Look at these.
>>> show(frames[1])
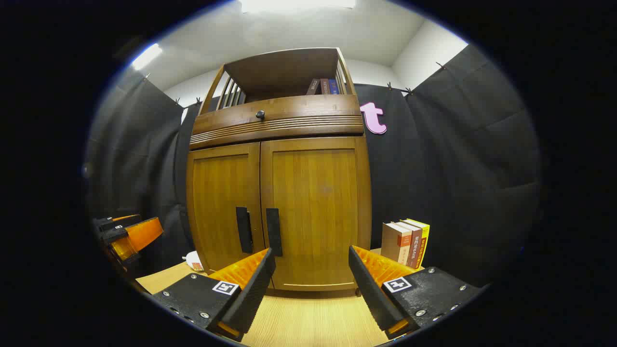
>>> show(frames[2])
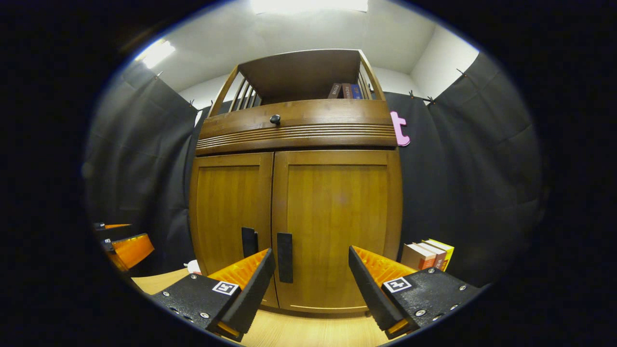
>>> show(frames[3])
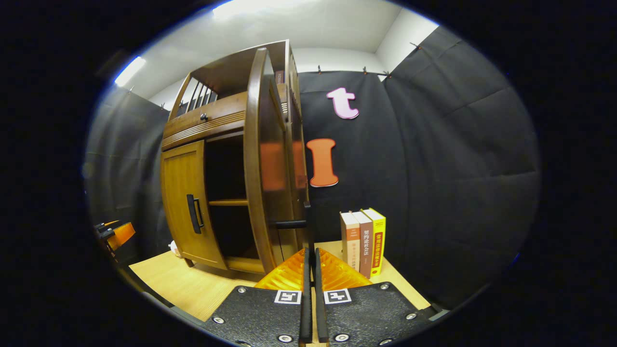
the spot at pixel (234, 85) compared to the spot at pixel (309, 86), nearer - The spot at pixel (234, 85)
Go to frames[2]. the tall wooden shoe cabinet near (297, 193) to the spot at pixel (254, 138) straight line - 0.197 metres
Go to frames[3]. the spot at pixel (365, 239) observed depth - 0.415 metres
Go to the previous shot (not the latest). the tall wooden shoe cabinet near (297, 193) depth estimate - 0.334 metres
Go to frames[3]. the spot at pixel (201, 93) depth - 0.700 metres
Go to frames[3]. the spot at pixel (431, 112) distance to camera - 0.611 metres
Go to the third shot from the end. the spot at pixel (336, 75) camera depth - 0.654 metres
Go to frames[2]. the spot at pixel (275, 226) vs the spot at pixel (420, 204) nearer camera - The spot at pixel (275, 226)
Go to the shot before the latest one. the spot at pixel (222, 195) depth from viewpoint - 0.368 metres
